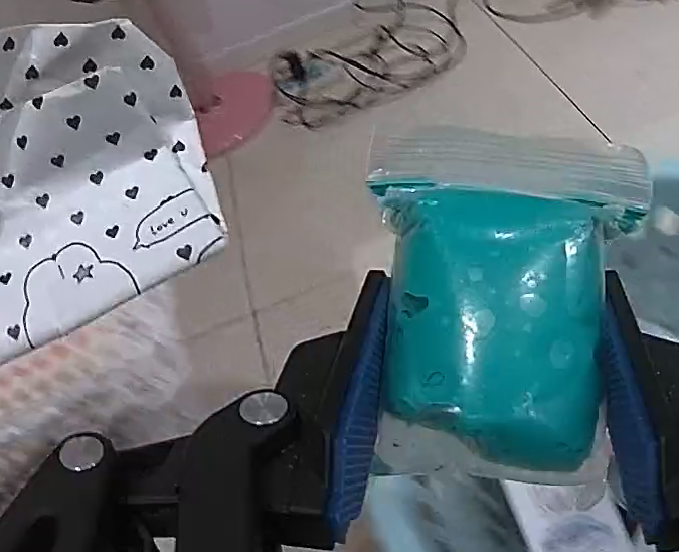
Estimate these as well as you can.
the point at (610, 415) z distance from camera:
9.0 cm
closest between the point at (563, 173) and the point at (163, 372):
the point at (563, 173)
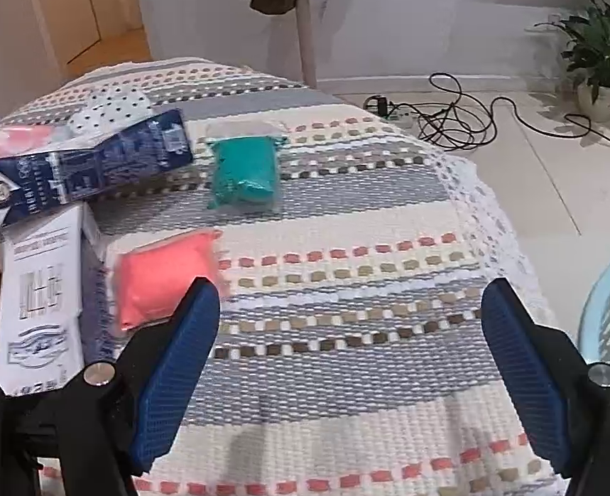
the point at (50, 108) z distance from camera:
38.9 cm
closest between the point at (311, 135) and the point at (457, 334):
the point at (457, 334)
